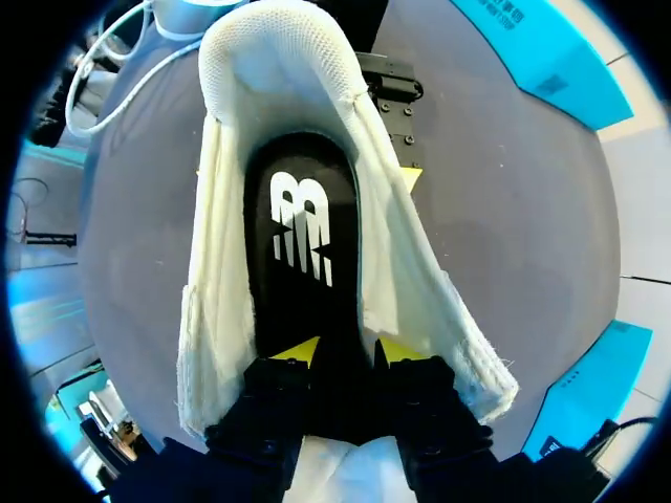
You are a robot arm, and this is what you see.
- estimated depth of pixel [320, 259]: 0.11 metres
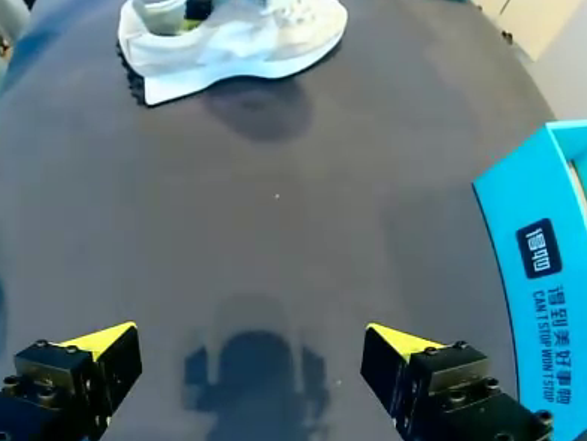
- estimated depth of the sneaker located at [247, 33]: 0.29 metres
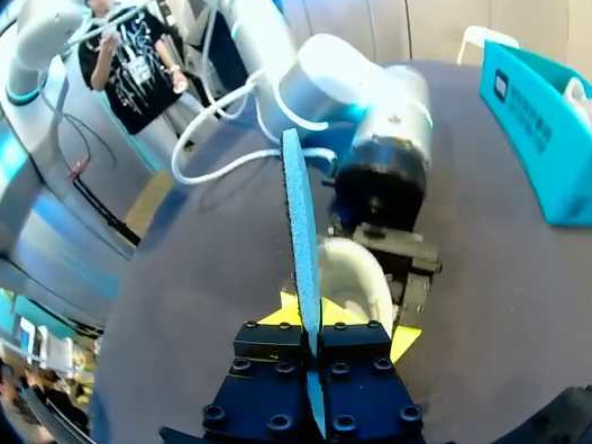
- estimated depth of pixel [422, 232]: 0.24 metres
